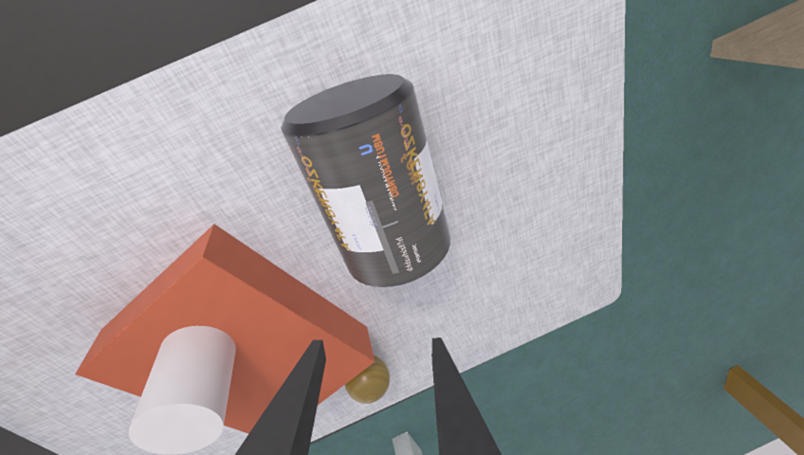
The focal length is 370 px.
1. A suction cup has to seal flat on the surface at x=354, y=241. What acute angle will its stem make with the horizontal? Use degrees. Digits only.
51
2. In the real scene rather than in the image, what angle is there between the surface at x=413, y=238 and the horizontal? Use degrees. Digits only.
15
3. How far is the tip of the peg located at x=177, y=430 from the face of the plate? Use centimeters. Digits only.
5.7
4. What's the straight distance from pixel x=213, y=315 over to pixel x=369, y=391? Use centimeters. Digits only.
15.0
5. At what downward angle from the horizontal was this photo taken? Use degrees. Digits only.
56
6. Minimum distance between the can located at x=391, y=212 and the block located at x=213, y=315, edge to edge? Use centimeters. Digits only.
5.0
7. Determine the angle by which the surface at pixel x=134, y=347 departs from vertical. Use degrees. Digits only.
90
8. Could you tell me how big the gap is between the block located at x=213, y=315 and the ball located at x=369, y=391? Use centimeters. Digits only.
0.9
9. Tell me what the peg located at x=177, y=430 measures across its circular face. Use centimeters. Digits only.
4.6
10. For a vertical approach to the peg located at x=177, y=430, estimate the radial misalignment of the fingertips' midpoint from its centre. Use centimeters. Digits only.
15.2
